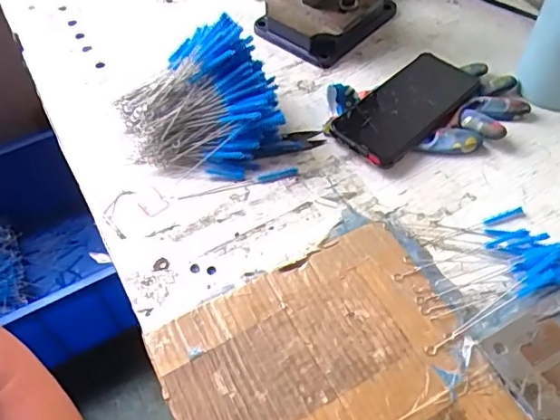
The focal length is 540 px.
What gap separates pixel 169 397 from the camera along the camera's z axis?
0.391 metres

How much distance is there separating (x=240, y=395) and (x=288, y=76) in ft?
1.141

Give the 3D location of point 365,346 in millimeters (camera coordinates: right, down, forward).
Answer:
(65, 104, 410)

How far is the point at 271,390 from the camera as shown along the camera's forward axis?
1.289ft

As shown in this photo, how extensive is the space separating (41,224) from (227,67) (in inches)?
35.33

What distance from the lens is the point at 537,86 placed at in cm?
54.9

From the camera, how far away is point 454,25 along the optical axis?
0.634 metres

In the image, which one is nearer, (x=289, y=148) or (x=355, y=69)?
(x=289, y=148)

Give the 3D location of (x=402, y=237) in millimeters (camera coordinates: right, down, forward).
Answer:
(106, 24, 466)

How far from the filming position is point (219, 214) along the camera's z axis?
0.489m

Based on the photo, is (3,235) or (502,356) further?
(3,235)

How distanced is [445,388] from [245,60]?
32.8 cm

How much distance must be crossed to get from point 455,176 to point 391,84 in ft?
0.413

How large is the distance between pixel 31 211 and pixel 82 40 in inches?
27.19

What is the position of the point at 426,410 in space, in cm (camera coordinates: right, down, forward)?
(10.3, 14.1, 37.9)

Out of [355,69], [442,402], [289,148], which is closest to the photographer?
[442,402]

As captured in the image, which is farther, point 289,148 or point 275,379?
point 289,148

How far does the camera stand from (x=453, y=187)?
50.3 centimetres

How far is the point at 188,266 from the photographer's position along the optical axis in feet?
1.503

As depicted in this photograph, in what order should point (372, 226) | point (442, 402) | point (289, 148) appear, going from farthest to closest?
1. point (289, 148)
2. point (372, 226)
3. point (442, 402)

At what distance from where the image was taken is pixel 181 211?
0.492 m

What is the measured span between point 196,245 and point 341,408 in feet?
0.603

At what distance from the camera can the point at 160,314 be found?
1.420ft
